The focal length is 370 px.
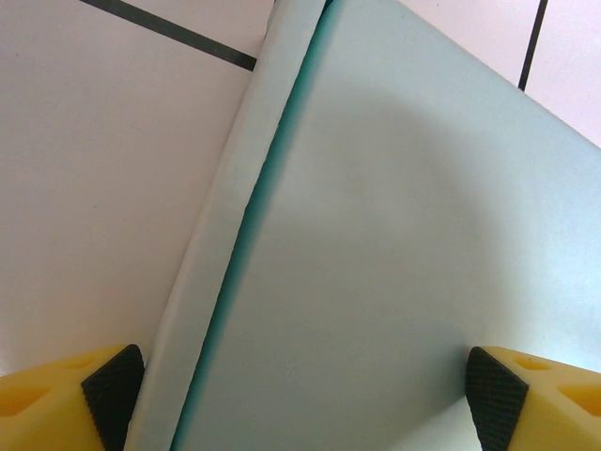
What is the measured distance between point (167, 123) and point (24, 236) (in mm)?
44

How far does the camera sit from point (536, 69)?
0.145m

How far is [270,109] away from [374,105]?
21 millimetres

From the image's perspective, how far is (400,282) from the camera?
0.079 m

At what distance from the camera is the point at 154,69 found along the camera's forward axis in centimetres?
9.5

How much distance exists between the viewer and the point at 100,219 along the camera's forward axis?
3.70 inches

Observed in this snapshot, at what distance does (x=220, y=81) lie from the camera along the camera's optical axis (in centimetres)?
10.1

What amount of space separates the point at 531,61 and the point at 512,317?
10.8 cm

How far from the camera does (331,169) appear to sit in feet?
0.233

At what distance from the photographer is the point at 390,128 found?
0.245 ft

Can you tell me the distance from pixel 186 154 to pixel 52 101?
33 millimetres

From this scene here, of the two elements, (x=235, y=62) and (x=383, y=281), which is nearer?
(x=383, y=281)

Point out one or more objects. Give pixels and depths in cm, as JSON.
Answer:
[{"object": "lid panel", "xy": [394, 244], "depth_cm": 7.8}]

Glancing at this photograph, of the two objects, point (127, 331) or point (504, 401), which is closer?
point (504, 401)

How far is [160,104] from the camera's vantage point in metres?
0.096

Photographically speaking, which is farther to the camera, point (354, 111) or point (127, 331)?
point (127, 331)

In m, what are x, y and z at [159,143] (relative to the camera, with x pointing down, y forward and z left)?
(-0.022, 0.097, 0.037)

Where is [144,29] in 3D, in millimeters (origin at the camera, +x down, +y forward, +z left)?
(-50, 93, 39)
